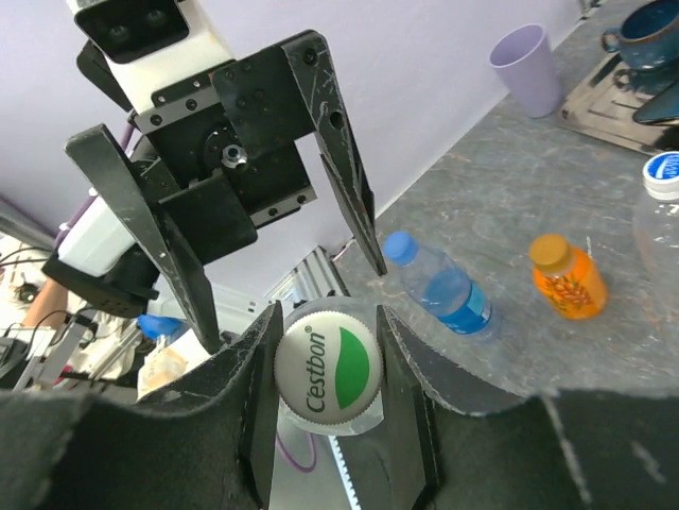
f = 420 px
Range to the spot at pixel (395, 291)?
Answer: 71.1 centimetres
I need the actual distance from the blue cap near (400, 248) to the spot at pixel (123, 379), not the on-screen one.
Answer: 156.8 centimetres
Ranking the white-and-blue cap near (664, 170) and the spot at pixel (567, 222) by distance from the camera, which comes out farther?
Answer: The spot at pixel (567, 222)
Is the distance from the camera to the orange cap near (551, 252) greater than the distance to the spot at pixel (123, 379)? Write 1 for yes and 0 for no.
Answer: 0
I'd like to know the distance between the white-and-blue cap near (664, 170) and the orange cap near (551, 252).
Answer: 14.2 centimetres
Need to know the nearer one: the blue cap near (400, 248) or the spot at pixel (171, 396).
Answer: The spot at pixel (171, 396)
